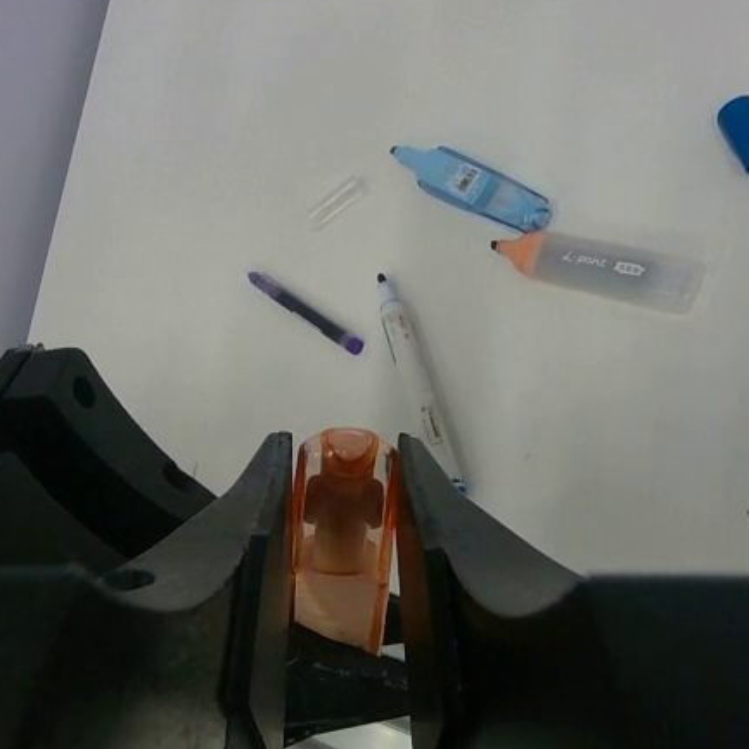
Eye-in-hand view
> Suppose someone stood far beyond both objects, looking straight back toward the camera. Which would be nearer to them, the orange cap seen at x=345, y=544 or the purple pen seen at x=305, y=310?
the purple pen
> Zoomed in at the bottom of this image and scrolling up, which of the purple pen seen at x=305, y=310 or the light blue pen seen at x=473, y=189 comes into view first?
the purple pen
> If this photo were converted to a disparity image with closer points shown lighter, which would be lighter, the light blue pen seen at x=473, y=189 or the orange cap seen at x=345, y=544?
the orange cap
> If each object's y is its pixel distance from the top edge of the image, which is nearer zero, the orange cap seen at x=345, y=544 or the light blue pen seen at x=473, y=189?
the light blue pen
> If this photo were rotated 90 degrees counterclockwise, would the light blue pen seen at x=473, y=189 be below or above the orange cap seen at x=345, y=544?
above
